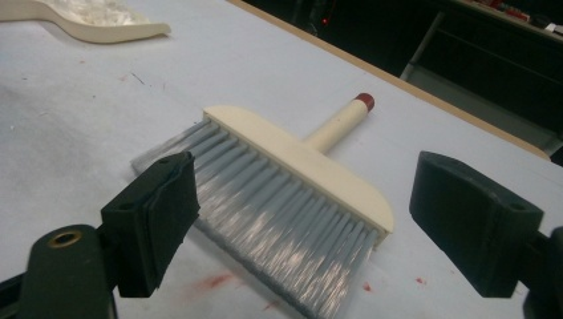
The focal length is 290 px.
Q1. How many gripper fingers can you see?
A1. Two gripper fingers.

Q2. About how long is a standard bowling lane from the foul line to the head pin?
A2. It is 60 feet, or about 18.3 metres, from the foul line to the head pin.

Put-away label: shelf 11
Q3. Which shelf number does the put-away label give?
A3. The label gives shelf 11.

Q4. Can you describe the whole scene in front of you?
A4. Your two black gripper fingers frame a pale table with a few reddish marks on it. A brush with a cream body and grey bristles lies in the middle, and a cream object holding some whitish material is at the top left. Beyond the table's edge the background is mostly dark.

Q5. From where this photo was taken, how far away is the spot at (454, 229), in cm?
A5. Its depth is about 8 centimeters.

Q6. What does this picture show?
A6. A cream-coloured hand brush with grey bristles lies on a pale table between two dark gripper fingers, with part of a dustpan-like object behind it.

